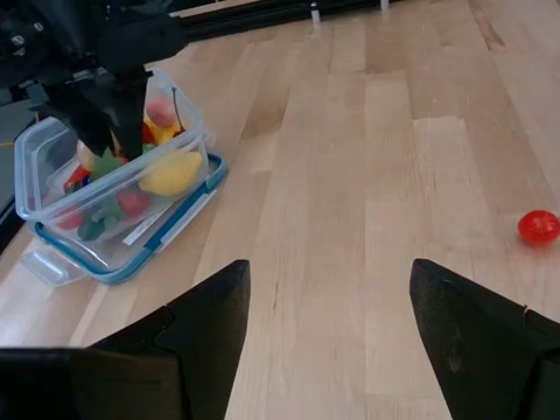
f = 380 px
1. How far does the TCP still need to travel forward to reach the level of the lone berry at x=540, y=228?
5.3 inches
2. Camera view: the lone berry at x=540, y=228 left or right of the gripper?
Right
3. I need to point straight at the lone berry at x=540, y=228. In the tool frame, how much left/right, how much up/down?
Right: 6.1 inches and down: 1.5 inches
